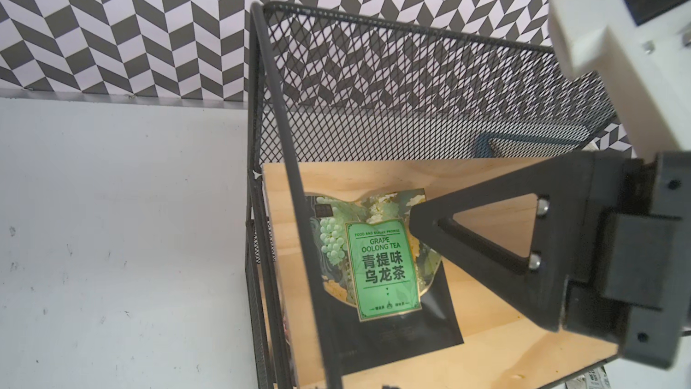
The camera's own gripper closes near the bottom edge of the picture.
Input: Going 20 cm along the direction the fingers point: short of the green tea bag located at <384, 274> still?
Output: no
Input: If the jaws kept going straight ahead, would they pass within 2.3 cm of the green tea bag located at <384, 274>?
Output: no
